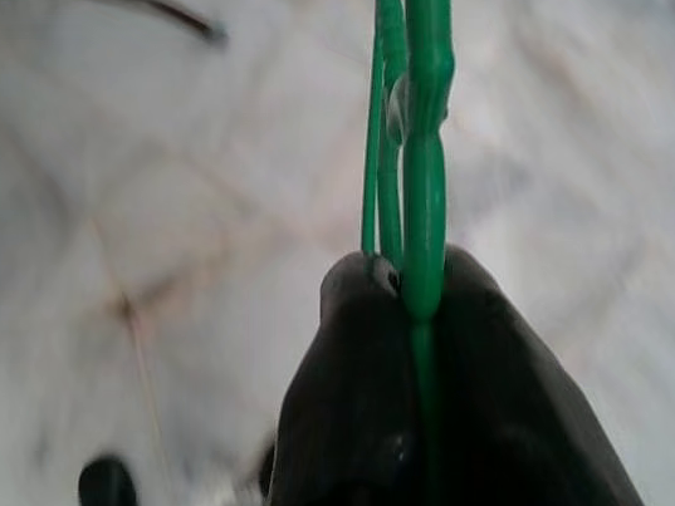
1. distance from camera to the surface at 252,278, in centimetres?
69 cm.
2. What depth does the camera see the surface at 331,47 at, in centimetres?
78 cm.
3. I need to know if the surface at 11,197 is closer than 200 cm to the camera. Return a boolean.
True
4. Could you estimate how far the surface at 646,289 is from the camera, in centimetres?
69 cm.
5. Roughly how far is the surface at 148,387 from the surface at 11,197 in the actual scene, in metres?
0.40 m.
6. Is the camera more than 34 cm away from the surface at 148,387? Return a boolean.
True
